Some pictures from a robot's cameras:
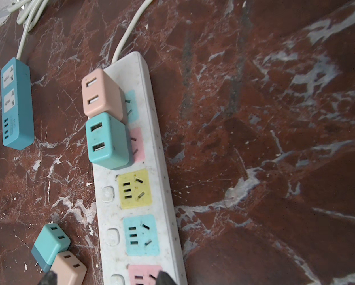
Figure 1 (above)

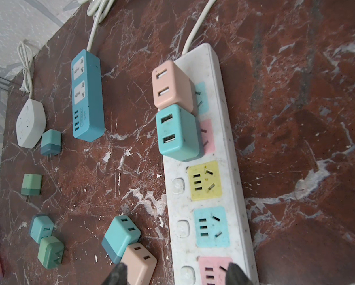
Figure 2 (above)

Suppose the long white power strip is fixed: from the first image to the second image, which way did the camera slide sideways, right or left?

left

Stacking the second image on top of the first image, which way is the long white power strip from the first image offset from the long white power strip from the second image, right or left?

left

